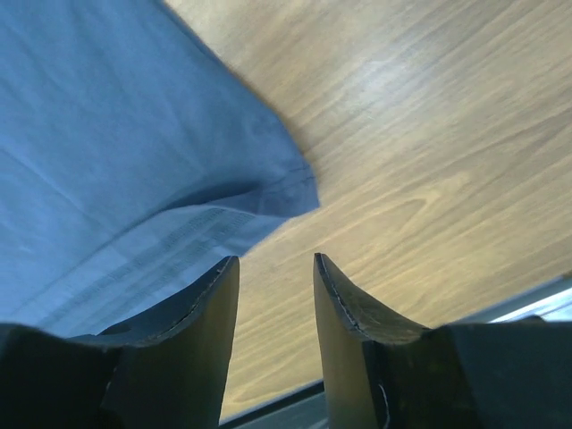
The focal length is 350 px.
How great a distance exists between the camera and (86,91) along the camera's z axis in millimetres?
179

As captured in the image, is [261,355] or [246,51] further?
[261,355]

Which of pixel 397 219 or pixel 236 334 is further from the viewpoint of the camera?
pixel 236 334

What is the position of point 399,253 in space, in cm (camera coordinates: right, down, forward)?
(7.5, 2.4, 23.8)

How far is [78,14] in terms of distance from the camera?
0.161 m

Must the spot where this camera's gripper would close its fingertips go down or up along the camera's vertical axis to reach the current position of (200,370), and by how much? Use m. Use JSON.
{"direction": "down", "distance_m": 0.018}

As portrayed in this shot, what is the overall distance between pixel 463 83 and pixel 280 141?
0.100 metres

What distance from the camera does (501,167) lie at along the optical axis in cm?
20.6

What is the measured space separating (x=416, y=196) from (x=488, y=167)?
1.73 inches

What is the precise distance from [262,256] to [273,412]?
0.189 m

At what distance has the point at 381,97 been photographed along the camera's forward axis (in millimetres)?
184

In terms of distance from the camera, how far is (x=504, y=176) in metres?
0.210

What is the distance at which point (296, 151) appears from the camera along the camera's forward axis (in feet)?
0.650

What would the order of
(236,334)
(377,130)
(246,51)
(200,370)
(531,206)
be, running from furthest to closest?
(236,334) > (531,206) > (377,130) > (246,51) > (200,370)

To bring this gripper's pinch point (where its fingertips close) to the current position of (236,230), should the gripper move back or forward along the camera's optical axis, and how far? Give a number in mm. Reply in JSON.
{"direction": "forward", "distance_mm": 76}

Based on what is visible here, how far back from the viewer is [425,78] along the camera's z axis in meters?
0.179

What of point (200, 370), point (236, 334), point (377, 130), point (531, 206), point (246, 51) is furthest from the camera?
point (236, 334)

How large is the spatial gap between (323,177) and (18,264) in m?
0.213

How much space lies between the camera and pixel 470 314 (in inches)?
10.68

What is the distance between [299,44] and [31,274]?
232mm

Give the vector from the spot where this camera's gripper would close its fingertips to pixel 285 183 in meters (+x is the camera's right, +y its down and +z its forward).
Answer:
(0.004, -0.039, 0.059)

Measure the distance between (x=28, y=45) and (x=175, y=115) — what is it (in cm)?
7.4

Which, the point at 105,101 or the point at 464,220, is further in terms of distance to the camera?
the point at 464,220

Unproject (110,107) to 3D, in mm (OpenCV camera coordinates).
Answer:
(-93, -57, 184)

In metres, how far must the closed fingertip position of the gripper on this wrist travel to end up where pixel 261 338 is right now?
0.152

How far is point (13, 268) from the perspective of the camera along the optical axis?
0.238m

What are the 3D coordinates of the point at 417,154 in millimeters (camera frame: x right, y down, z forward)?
(74, -36, 201)
